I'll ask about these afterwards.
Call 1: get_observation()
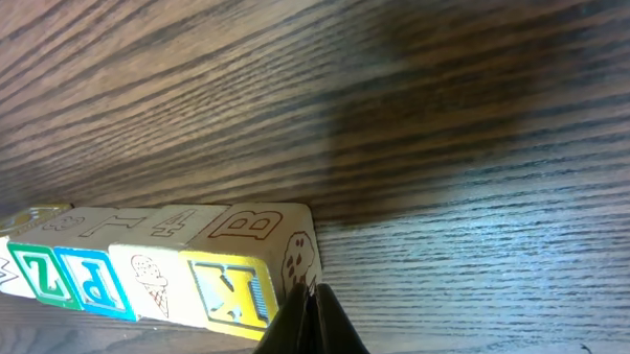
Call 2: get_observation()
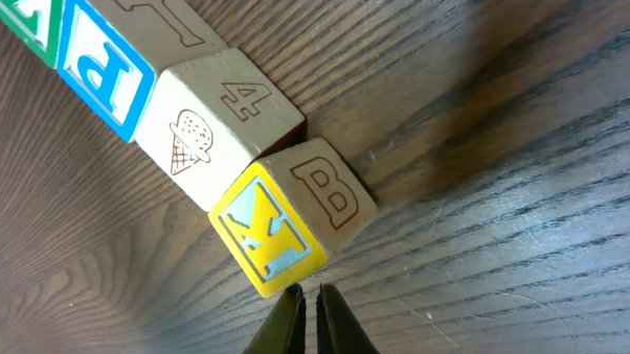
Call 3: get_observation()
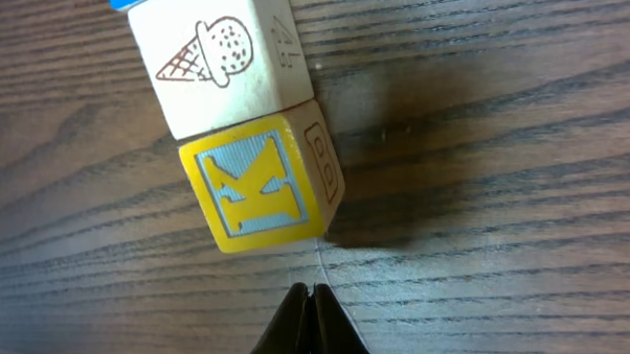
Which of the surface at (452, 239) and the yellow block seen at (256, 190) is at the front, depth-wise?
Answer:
yellow block seen at (256, 190)
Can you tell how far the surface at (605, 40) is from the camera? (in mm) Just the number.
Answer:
81
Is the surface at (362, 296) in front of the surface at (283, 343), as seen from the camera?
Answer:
No
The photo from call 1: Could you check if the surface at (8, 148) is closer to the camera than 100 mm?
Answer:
No
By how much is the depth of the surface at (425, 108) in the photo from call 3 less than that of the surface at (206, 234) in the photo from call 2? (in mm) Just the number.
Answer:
63
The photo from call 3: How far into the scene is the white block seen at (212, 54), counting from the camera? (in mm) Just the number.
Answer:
74
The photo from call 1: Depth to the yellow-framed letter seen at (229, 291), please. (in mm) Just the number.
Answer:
92
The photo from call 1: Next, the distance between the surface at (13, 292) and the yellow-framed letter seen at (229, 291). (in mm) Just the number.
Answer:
124
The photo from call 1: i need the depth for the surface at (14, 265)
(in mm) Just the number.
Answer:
135
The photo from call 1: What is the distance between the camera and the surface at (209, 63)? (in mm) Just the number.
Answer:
99
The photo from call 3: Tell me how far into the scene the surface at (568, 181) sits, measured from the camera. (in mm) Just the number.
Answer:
93
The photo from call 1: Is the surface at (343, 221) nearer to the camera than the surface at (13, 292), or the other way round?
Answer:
surface at (343, 221)
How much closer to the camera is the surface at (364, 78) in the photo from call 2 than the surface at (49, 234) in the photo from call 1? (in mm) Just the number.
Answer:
36
